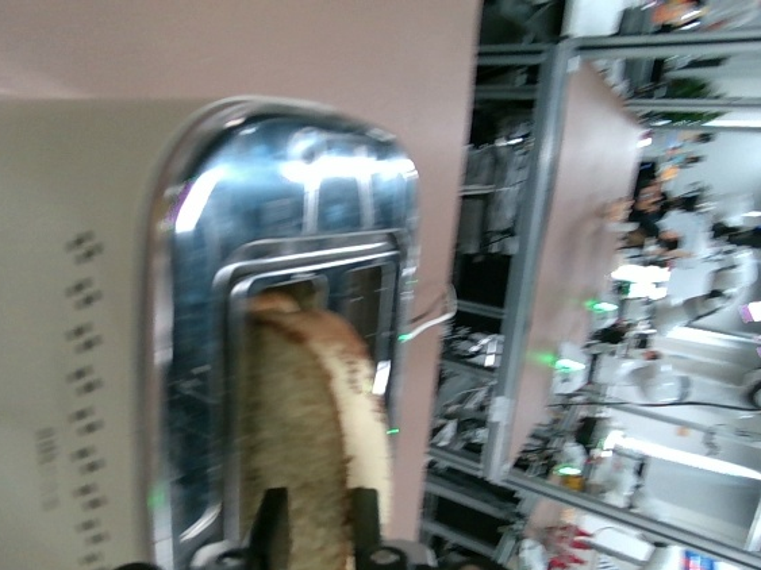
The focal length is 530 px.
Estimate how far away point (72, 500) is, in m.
0.170
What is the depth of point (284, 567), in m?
0.144
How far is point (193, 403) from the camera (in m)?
0.147
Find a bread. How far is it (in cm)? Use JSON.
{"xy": [312, 438], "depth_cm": 16.5}
